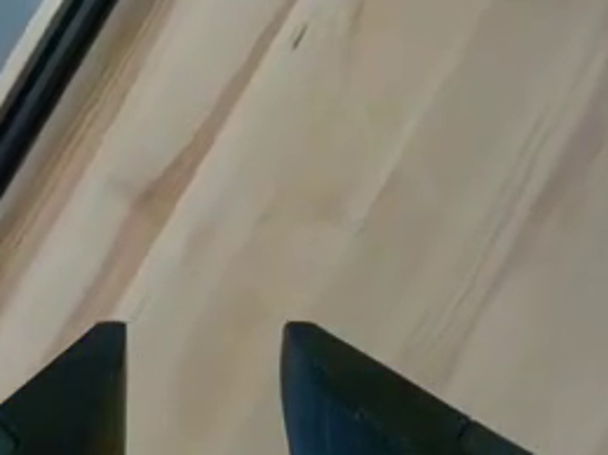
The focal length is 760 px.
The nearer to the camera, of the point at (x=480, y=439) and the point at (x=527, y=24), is the point at (x=480, y=439).
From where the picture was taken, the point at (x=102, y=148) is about 41.4 cm away.
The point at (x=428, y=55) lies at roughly 40.1 cm from the camera.
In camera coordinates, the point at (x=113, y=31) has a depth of 42.6 cm.
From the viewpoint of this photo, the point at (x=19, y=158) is 41.5 cm away.
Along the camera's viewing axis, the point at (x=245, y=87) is 41.0 cm out.
